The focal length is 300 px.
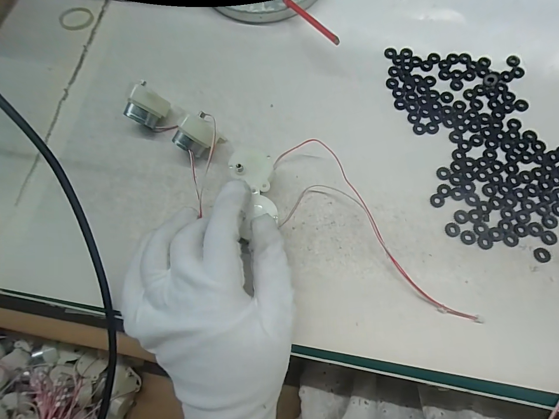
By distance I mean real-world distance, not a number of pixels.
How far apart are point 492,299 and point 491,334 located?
0.023m

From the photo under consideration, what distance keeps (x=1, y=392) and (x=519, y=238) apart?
0.559 meters

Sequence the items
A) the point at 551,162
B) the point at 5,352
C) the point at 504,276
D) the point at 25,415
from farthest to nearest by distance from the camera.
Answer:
the point at 5,352 > the point at 25,415 > the point at 551,162 > the point at 504,276

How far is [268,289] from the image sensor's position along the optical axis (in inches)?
7.11

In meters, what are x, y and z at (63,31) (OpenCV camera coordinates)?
(-0.204, -0.169, 0.311)

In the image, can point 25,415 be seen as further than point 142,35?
Yes

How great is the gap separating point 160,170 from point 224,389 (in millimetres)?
174

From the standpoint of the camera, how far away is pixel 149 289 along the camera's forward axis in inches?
7.48

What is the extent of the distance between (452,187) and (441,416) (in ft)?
0.674

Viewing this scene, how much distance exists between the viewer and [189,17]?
30.3 cm

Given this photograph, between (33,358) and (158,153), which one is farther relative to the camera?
(33,358)

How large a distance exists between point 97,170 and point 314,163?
6.97 inches

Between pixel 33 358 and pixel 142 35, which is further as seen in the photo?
pixel 33 358

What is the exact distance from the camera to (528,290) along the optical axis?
0.198m

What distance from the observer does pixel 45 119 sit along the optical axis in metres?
0.273

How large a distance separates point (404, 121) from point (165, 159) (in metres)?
0.200

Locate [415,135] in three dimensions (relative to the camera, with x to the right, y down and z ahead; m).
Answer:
(0.112, -0.060, 0.247)

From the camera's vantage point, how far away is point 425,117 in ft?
0.823

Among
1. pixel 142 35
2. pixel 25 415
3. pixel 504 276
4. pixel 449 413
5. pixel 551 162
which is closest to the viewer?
pixel 504 276

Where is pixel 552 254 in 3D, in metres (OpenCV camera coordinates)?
(0.196, 0.032, 0.207)

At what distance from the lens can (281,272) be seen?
0.607ft

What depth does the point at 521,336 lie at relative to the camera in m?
0.189

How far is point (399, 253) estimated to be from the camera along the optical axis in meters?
0.217
